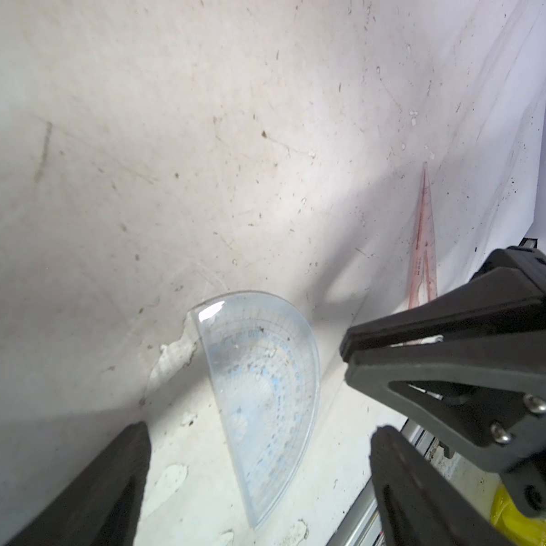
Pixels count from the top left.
**Question:** how far is the pink ruler away from the gripper tips
No need to be exact. Spell it out.
**Answer:** eighteen centimetres

